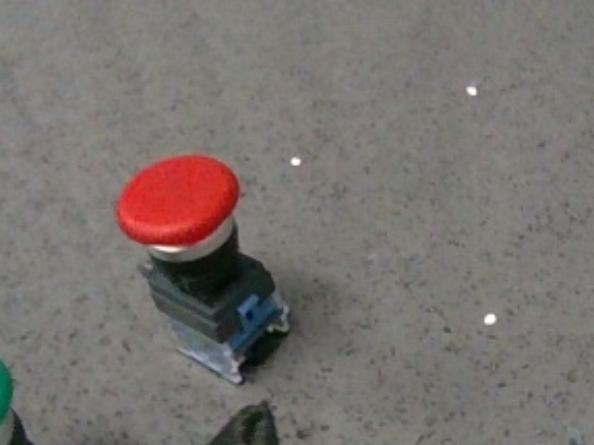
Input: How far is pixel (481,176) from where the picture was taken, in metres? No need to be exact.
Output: 0.36 metres
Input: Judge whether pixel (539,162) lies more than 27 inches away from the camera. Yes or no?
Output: no
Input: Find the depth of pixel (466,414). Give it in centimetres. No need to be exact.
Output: 28 centimetres
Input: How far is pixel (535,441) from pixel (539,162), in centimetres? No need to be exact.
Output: 14 centimetres
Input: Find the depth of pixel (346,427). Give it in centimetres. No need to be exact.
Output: 28 centimetres
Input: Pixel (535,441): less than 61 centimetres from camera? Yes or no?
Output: yes
